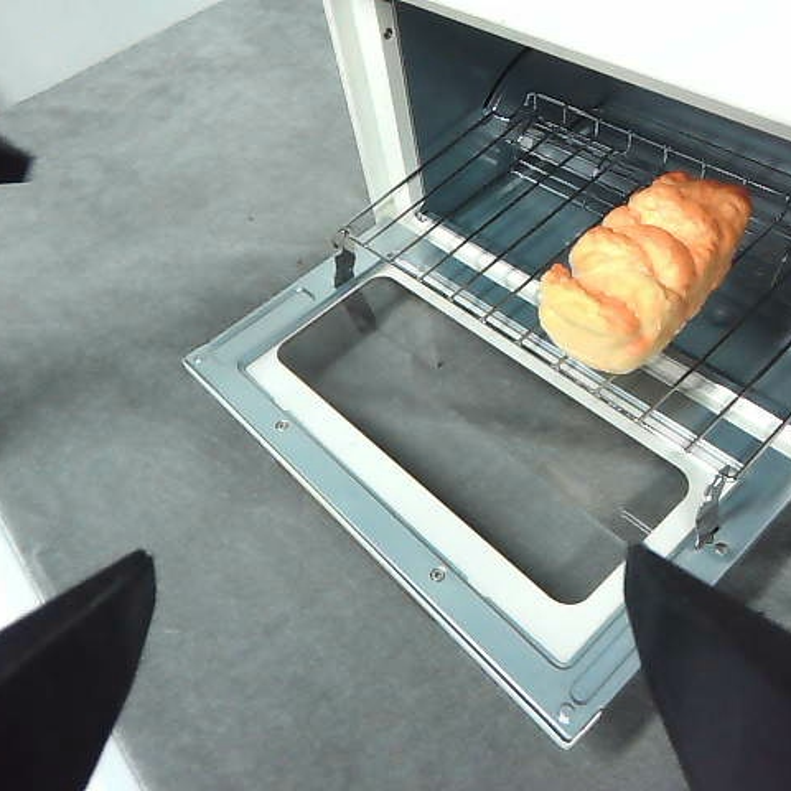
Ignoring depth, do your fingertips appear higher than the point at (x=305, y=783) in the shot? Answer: yes
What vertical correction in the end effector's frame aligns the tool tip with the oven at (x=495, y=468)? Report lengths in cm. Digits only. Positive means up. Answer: -11.4
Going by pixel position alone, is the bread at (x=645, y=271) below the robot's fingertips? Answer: no
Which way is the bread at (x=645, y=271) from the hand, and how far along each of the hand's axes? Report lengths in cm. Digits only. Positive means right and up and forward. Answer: (+10.9, +0.6, +21.0)
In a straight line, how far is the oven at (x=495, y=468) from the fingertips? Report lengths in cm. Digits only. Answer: 29.0
